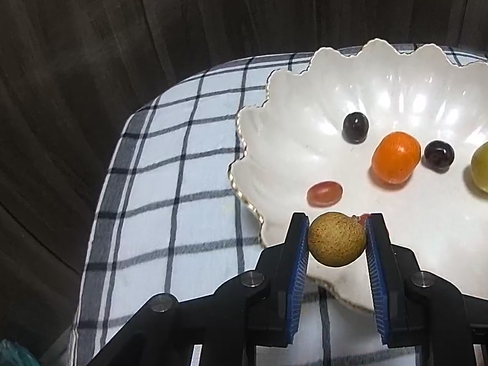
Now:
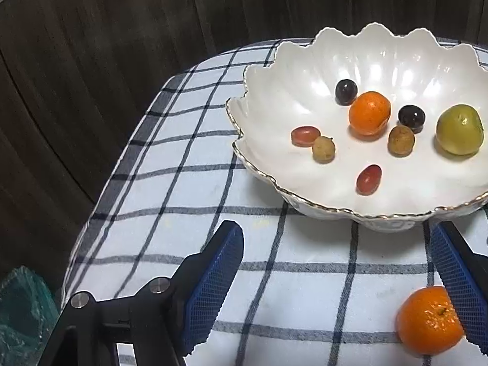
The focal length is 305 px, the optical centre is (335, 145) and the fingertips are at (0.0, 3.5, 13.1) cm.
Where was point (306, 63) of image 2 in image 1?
[306, 97]
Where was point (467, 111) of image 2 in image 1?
out of view
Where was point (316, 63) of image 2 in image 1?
[317, 95]
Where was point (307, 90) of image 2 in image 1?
[310, 130]
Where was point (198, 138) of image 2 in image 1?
[184, 204]
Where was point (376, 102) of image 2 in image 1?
[406, 146]
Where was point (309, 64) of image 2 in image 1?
[308, 96]
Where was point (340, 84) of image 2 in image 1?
[349, 119]
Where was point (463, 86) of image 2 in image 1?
[482, 111]
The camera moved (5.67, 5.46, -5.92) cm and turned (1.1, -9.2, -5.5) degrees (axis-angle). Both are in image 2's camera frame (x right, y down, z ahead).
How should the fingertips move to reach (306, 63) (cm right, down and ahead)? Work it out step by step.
Same point in image 1: (306, 97)
Lens distortion: small
Without the rotation = (306, 97) rotated by (-1.1, 9.2, 5.5) degrees = (359, 103)
Parallax in x = 359 - 306 = 53 px
Pixels from centre = 359 - 335 = 24 px
Depth = (focal length * move right - pixels from centre * move ahead) / parallax = (305 * 5.67 - 24 * (-5.92)) / 53 = (1729.35 - (-142.08)) / 53 = 1871.43 / 53 = 35.3 cm
Right of the camera ~ -3.4 cm
Down from the camera ~ -9.8 cm
From the fingertips = (right, down, depth) - fingertips = (-3.4, -9.8, 35.3) - (0.0, 3.5, 13.1) = (-3.4, -13.3, 22.2) cm
Between the fingers? no
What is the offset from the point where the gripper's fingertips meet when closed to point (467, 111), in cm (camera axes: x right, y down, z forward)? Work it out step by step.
Same point in image 1: out of view, so can't triangulate
Estimated depth ~ 26.3 cm
Right of the camera ~ 12.3 cm
Down from the camera ~ -3.1 cm
From the fingertips = (right, down, depth) - fingertips = (12.3, -3.1, 26.3) - (0.0, 3.5, 13.1) = (12.3, -6.6, 13.2) cm
Between the fingers? no
